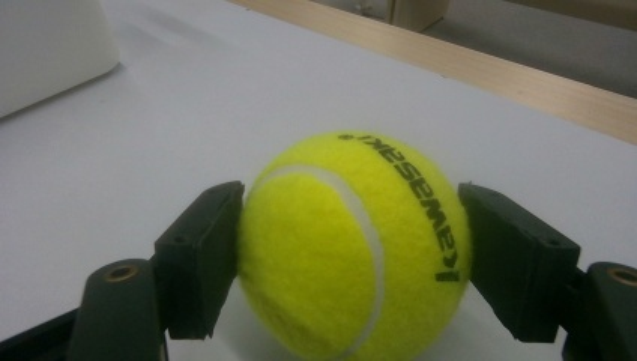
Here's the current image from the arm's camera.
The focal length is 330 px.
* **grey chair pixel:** No grey chair visible
* **pixel of the yellow tennis ball:** (353, 244)
